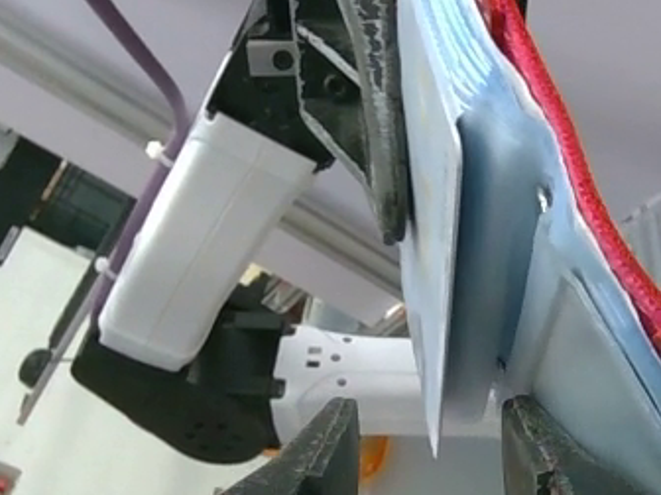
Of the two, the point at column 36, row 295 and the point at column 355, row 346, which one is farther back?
the point at column 36, row 295
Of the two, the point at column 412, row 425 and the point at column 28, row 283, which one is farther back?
the point at column 28, row 283
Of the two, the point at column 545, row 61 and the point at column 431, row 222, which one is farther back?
the point at column 545, row 61
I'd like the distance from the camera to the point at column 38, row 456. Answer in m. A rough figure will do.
2.68 m
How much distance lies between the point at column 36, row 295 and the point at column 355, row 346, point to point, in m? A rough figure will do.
2.75 m
